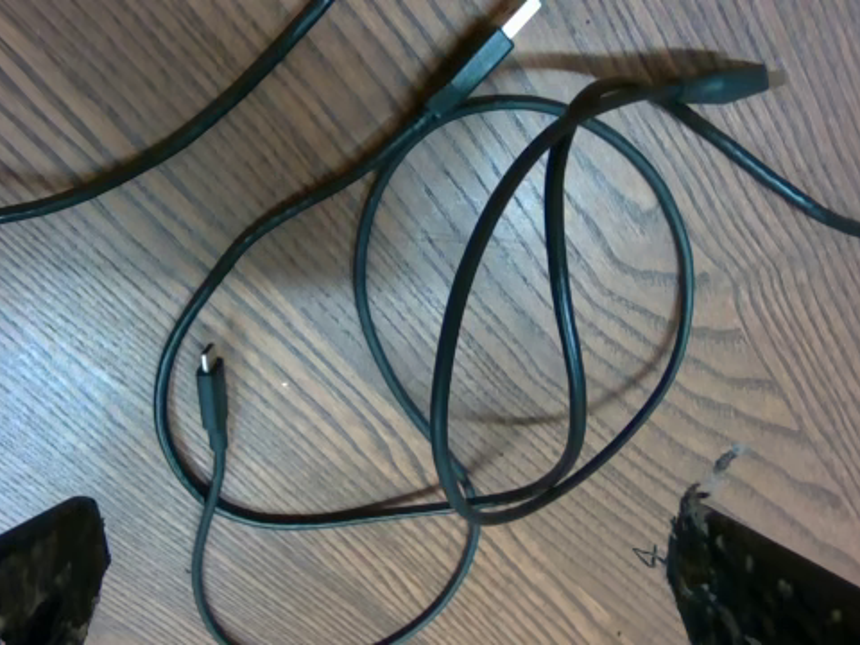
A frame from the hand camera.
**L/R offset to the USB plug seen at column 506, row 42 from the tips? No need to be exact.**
3 centimeters to the right

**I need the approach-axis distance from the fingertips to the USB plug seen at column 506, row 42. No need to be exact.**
~11 centimeters

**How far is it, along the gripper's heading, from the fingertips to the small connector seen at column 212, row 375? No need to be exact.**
~10 centimeters

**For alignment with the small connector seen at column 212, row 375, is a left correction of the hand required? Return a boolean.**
true

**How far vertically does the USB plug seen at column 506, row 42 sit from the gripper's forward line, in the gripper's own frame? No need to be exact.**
7 centimeters up

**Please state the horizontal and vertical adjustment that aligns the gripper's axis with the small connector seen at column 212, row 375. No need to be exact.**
6 centimeters to the left / 3 centimeters down

